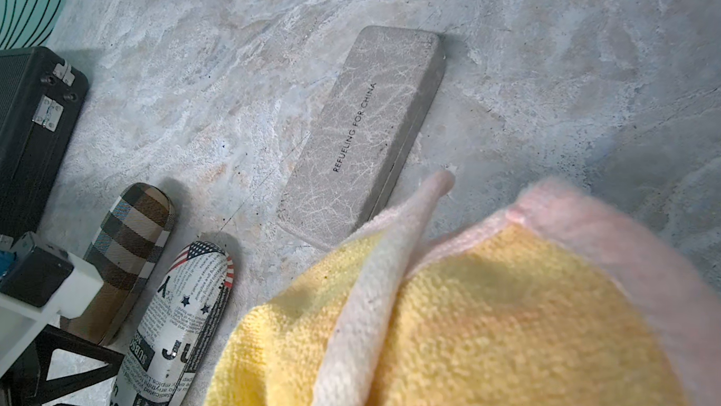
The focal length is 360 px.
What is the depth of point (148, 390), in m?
0.28
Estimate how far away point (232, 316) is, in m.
0.30
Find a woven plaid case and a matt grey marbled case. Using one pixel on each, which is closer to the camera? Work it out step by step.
Woven plaid case: at (123, 253), depth ≈ 32.7 cm
Matt grey marbled case: at (341, 183), depth ≈ 25.4 cm
Depths: 25.4 < 32.7
Closer: matt grey marbled case
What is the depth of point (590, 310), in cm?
7.2
